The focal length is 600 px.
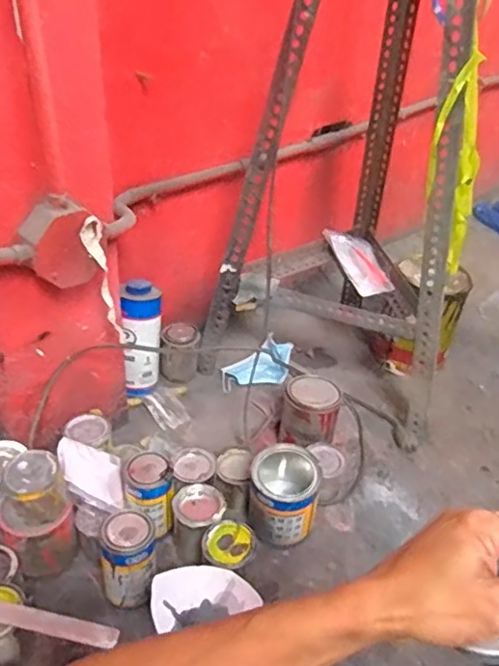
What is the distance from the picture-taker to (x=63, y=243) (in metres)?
0.762

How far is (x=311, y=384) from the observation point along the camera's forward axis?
1035 millimetres

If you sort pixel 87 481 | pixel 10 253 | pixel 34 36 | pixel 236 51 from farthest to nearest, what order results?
pixel 236 51
pixel 87 481
pixel 10 253
pixel 34 36

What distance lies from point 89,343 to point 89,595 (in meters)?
0.359

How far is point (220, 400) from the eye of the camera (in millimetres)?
1148

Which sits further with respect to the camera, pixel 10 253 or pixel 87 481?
pixel 87 481

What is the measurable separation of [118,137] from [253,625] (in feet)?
2.735

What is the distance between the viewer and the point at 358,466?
3.401 feet

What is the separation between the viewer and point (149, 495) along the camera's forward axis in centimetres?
82.7

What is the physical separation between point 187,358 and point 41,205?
1.545 feet

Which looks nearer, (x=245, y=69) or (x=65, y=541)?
(x=65, y=541)

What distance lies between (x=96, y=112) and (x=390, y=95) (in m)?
0.575

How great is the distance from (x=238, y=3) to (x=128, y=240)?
0.425 meters

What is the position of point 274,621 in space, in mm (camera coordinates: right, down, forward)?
(15, 166, 337)

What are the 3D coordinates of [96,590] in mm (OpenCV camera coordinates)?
(-211, 356, 816)

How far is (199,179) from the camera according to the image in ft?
3.594

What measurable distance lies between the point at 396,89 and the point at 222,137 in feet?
1.058

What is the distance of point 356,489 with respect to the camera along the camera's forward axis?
3.269 ft

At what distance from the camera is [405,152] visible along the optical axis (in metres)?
1.501

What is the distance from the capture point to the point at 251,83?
1.059m

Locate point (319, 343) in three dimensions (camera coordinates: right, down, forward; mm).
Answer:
(156, 25, 1319)

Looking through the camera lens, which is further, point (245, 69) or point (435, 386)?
point (435, 386)

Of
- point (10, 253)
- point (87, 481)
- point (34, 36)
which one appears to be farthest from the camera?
point (87, 481)
